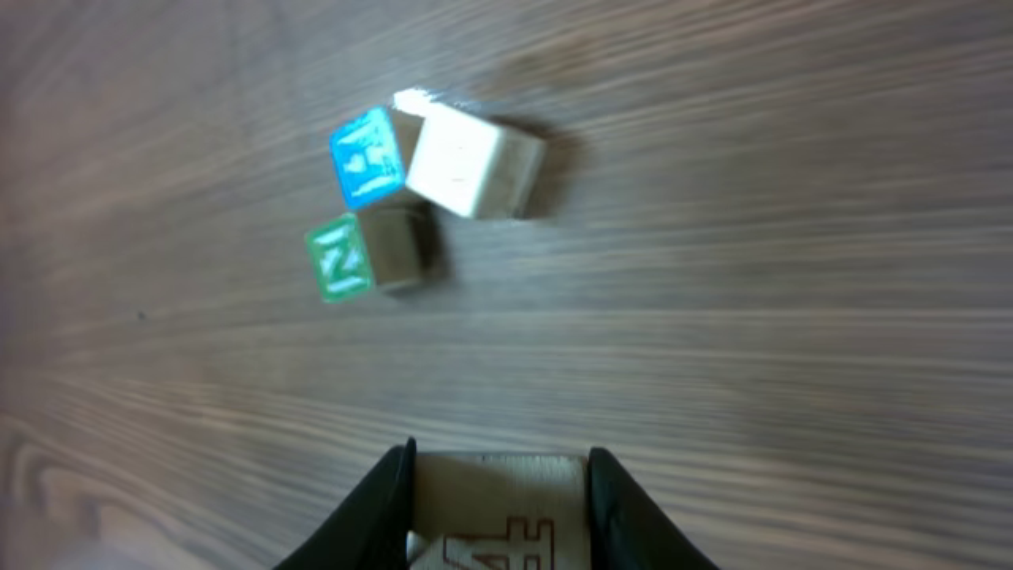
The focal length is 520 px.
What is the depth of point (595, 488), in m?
0.08
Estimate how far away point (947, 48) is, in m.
0.12
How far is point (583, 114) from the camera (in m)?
0.17
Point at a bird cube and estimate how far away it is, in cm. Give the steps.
Location: (477, 163)
Edge pixels: (416, 147), (530, 187)
Size in the image = √((530 − 416)² + (187 − 147)²) = 121 px
Real size ≈ 4.1 cm
Distance = focal length × real size ÷ size in the image = 520 × 4.1 ÷ 121 = 17.6 cm
